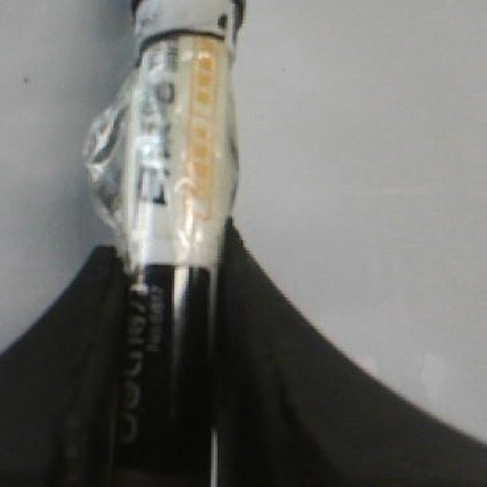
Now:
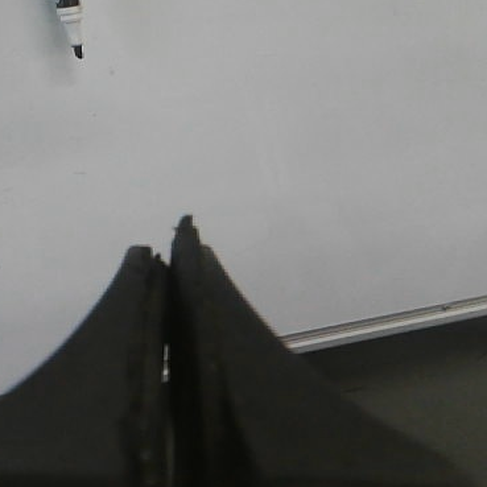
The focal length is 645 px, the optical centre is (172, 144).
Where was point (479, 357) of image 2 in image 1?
out of view
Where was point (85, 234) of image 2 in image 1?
out of view
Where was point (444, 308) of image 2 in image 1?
out of view
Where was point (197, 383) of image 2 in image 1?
on the gripper
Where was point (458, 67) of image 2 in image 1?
out of view
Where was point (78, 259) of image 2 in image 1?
out of view
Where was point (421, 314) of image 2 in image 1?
out of view
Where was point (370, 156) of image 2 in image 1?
out of view
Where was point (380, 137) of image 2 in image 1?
out of view
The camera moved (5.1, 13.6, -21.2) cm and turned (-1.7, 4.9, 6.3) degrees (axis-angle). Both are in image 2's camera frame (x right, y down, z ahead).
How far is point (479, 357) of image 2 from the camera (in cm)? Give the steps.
Same point in image 1: out of view, so can't triangulate
Estimated depth: about 120.5 cm
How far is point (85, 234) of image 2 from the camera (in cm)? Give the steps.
Same point in image 1: out of view, so can't triangulate
Estimated depth: about 43.9 cm
